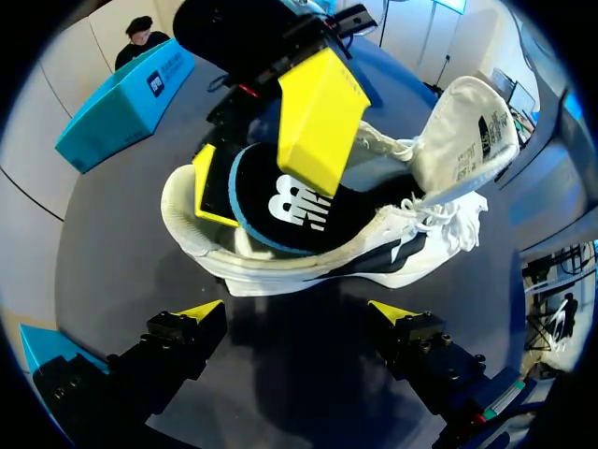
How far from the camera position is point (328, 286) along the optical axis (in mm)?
180

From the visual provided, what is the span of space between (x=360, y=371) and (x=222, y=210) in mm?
184

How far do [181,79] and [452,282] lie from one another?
0.694 meters

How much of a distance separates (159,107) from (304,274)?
44.2 cm

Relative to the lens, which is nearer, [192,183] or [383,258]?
[192,183]

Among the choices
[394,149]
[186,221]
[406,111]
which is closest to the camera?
[186,221]

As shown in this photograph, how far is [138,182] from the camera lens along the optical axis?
0.234 meters

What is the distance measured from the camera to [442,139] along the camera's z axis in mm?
85

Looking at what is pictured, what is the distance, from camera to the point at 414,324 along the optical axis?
0.067 m

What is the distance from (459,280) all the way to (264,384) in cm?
24.3

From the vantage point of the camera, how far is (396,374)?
0.062 meters

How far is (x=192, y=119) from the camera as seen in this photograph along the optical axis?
27.8 centimetres

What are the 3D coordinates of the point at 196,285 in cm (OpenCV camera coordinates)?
(-10.4, 5.9, 18.0)

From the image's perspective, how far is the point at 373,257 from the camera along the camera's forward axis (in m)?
0.119

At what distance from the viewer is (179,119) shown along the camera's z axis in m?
0.284

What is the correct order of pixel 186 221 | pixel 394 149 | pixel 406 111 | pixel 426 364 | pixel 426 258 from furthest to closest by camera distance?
1. pixel 406 111
2. pixel 426 258
3. pixel 394 149
4. pixel 186 221
5. pixel 426 364

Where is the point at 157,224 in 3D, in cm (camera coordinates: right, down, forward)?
(-17.8, -0.7, 20.6)

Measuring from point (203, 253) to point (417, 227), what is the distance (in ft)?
0.406

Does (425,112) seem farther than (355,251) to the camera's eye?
Yes

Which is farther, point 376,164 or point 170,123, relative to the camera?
point 170,123

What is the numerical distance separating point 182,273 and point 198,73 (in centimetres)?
53.9

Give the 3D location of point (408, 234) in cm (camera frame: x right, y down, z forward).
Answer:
(7.0, 0.3, 11.0)

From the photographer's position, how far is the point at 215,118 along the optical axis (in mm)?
121
